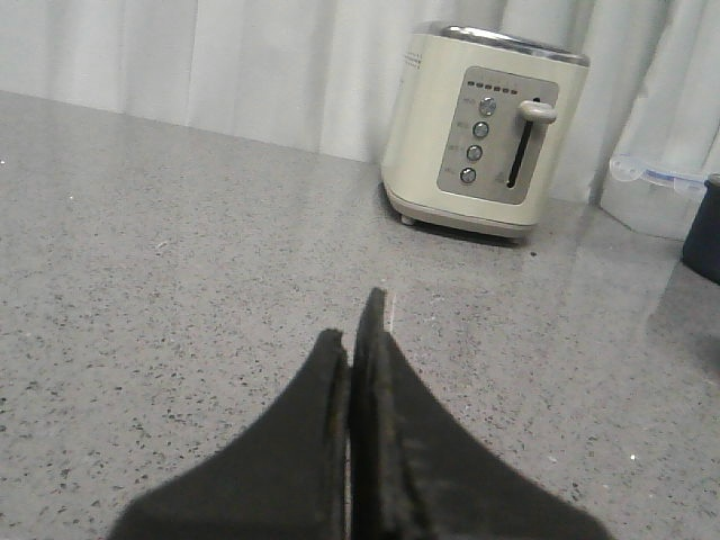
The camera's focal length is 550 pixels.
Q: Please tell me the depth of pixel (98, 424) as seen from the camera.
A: 22.4 cm
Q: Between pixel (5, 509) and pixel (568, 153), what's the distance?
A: 71.9 cm
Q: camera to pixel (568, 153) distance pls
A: 74.5 cm
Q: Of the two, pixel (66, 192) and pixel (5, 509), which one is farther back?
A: Pixel (66, 192)
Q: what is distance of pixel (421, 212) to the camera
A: 51.5 cm
